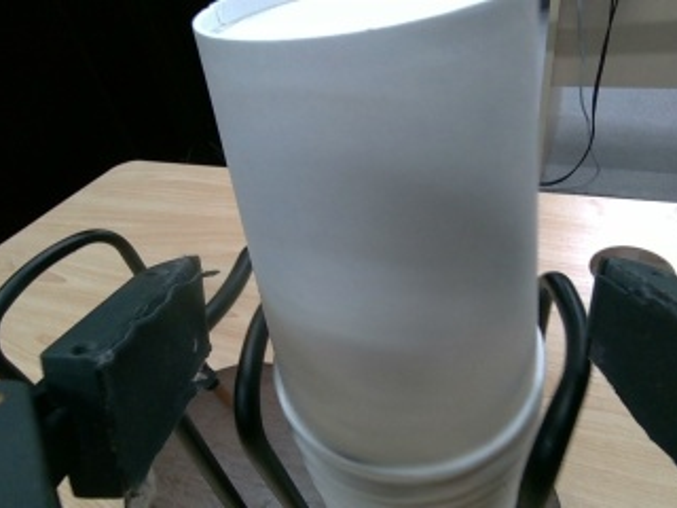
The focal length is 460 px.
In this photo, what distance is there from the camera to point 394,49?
59 millimetres

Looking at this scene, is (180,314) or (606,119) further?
(606,119)

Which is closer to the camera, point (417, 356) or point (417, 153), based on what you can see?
point (417, 153)

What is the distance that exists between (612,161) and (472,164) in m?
1.779

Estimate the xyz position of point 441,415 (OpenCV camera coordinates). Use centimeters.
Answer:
(2.2, 3.4, 9.6)

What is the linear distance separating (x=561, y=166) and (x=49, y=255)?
1.688m

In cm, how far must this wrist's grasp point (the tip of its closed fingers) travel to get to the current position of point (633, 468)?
17.4

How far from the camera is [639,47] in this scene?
1142mm

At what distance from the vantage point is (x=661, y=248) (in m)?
0.300

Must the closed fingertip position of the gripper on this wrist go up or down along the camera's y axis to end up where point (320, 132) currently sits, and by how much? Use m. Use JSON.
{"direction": "up", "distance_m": 0.024}

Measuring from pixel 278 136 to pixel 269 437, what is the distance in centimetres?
19.8

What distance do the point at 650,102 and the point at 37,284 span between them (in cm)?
219.7

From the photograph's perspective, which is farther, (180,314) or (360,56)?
(180,314)

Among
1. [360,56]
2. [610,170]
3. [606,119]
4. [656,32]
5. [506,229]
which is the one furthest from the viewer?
[606,119]

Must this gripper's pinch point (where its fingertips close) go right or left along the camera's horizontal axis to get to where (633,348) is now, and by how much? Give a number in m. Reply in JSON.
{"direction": "right", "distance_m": 0.037}

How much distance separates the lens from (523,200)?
0.267 feet

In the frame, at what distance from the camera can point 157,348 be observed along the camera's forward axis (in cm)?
7.4

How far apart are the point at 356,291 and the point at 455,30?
44 mm

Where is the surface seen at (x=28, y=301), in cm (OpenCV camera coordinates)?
(-25.3, 3.9, 38.5)

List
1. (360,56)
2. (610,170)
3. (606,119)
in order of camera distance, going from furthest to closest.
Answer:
(606,119) > (610,170) > (360,56)

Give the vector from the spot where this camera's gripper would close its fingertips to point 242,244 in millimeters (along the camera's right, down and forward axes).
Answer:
(-94, -14, 281)

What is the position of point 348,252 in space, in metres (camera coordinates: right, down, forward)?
(0.002, 0.000, 0.077)

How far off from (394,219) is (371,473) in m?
0.067

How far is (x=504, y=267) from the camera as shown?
84 mm

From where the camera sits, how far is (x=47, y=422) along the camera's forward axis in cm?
6.1

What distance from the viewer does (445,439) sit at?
0.100 meters

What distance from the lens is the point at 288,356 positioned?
0.104 metres
